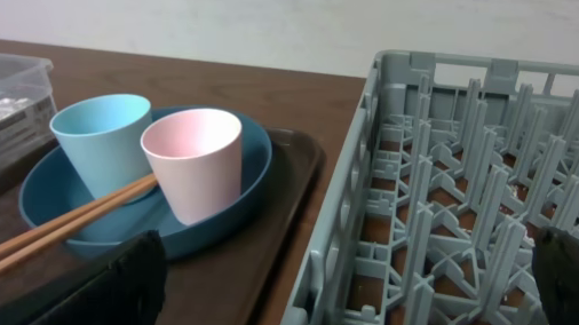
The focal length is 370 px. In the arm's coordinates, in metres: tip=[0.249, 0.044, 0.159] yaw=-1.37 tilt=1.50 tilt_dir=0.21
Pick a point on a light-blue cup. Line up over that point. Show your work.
Light-blue cup: at (90, 139)
Spot straight below the gripper: below the image
Gap right in the image ~ -0.196 m
Gap up in the image ~ 0.177 m
Image right, in the arm's axes = (cos(yaw), sin(yaw)) = (cos(-1.37), sin(-1.37)) = (0.199, -0.980)
Image up, in the arm's axes = (-sin(yaw), cos(yaw)) = (0.980, 0.199)
Move = gap right * image right + gap up * image up = -0.196 * (0.199, -0.980) + 0.177 * (0.980, 0.199) = (0.134, 0.227) m
Goal = tip + move = (0.249, 0.044) + (0.134, 0.227) = (0.383, 0.271) m
Distance to move = sqrt(0.134**2 + 0.227**2) = 0.264 m
Lined up already (within 0.02 m)? 0.264 >= 0.02, so no
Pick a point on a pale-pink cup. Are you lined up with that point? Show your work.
Pale-pink cup: at (192, 140)
Spot straight below the gripper: below the image
Gap right in the image ~ -0.133 m
Gap up in the image ~ 0.211 m
Image right, in the arm's axes = (cos(yaw), sin(yaw)) = (cos(-1.37), sin(-1.37)) = (0.199, -0.980)
Image up, in the arm's axes = (-sin(yaw), cos(yaw)) = (0.980, 0.199)
Move = gap right * image right + gap up * image up = -0.133 * (0.199, -0.980) + 0.211 * (0.980, 0.199) = (0.180, 0.172) m
Goal = tip + move = (0.249, 0.044) + (0.180, 0.172) = (0.429, 0.216) m
Distance to move = sqrt(0.180**2 + 0.172**2) = 0.249 m
Lined up (within 0.02 m)? 0.249 >= 0.02, so no
